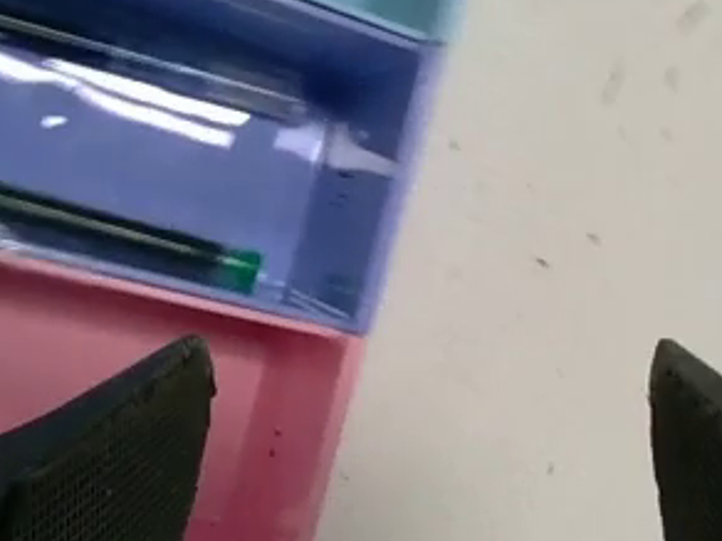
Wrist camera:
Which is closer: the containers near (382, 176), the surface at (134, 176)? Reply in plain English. Between the containers near (382, 176) and the surface at (134, 176), the one more in the foreground is the containers near (382, 176).
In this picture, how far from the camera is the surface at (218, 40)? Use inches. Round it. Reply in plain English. The estimated depth of the surface at (218, 40) from the camera is 11 in.
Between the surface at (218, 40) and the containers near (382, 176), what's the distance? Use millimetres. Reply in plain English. Going straight from the surface at (218, 40) to the containers near (382, 176) covers 72 mm.
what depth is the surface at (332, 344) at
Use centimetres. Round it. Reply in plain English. Relative to the camera, the surface at (332, 344) sits at a depth of 25 cm.
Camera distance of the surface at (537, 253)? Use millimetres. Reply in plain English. The surface at (537, 253) appears at a camera distance of 333 mm.
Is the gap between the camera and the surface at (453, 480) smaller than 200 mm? No
